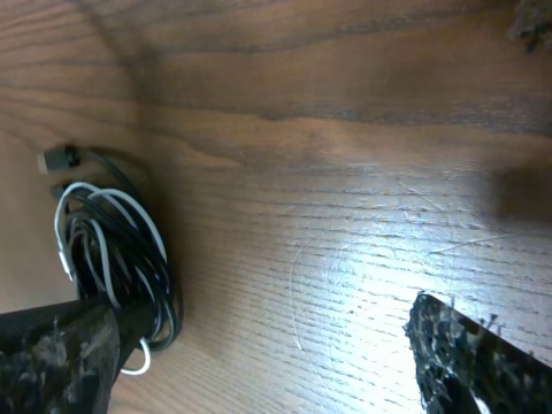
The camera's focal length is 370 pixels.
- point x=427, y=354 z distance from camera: 88 mm
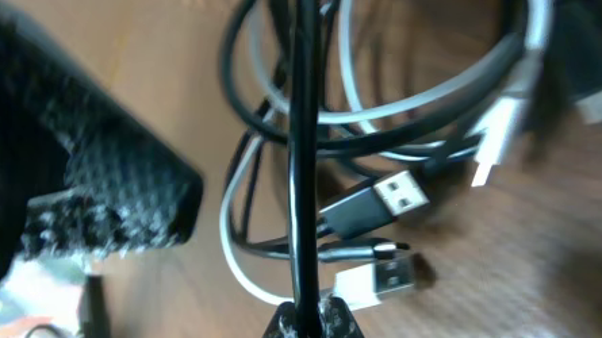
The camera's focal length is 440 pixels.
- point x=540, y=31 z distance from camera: 93 mm
